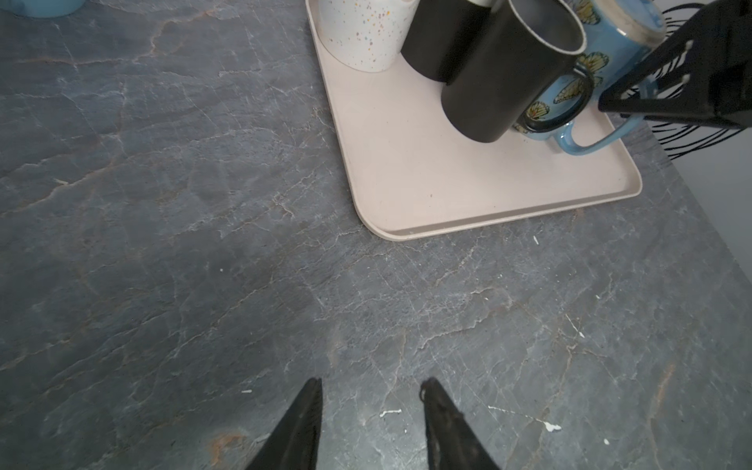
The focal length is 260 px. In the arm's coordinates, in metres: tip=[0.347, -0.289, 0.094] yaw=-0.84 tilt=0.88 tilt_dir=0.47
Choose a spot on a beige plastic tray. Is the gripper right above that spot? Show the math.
Beige plastic tray: pixel (432, 183)
Going straight down, the gripper lands at: (329, 373)
Offset right in the picture: about 0.086 m
Offset up in the picture: about 0.148 m
Picture right, in the arm's axes = (cos(yaw), sin(yaw)) = (cos(-0.84), sin(-0.84)) = (0.667, -0.745)
Picture up, in the arm's axes = (-sin(yaw), cos(yaw)) = (0.745, 0.667)
Move = offset right * picture right + offset up * picture up = 0.086 * (0.667, -0.745) + 0.148 * (0.745, 0.667) = (0.168, 0.035) m
New position = tip + move = (0.347, -0.289) + (0.168, 0.035) = (0.515, -0.254) m
Distance to move = sqrt(0.168^2 + 0.035^2) = 0.172 m
Lined up (within 0.02 m)? 0.172 >= 0.02, so no
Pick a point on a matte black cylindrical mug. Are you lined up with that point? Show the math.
Matte black cylindrical mug: pixel (528, 46)
Going straight down, the gripper lands at: (329, 373)
Offset right in the picture: about 0.120 m
Offset up in the picture: about 0.209 m
Picture right, in the arm's axes = (cos(yaw), sin(yaw)) = (cos(-0.84), sin(-0.84)) = (0.667, -0.745)
Picture up, in the arm's axes = (-sin(yaw), cos(yaw)) = (0.745, 0.667)
Move = offset right * picture right + offset up * picture up = 0.120 * (0.667, -0.745) + 0.209 * (0.745, 0.667) = (0.236, 0.050) m
New position = tip + move = (0.347, -0.289) + (0.236, 0.050) = (0.583, -0.239) m
Distance to move = sqrt(0.236^2 + 0.050^2) = 0.241 m
Lined up (within 0.02 m)? 0.241 >= 0.02, so no
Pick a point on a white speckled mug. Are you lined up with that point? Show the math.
White speckled mug: pixel (364, 28)
Going straight down, the gripper lands at: (329, 373)
Offset right in the picture: about 0.008 m
Offset up in the picture: about 0.256 m
Picture right, in the arm's axes = (cos(yaw), sin(yaw)) = (cos(-0.84), sin(-0.84)) = (0.667, -0.745)
Picture up, in the arm's axes = (-sin(yaw), cos(yaw)) = (0.745, 0.667)
Move = offset right * picture right + offset up * picture up = 0.008 * (0.667, -0.745) + 0.256 * (0.745, 0.667) = (0.196, 0.165) m
New position = tip + move = (0.347, -0.289) + (0.196, 0.165) = (0.543, -0.124) m
Distance to move = sqrt(0.196^2 + 0.165^2) = 0.256 m
Lined up (within 0.02 m)? 0.256 >= 0.02, so no
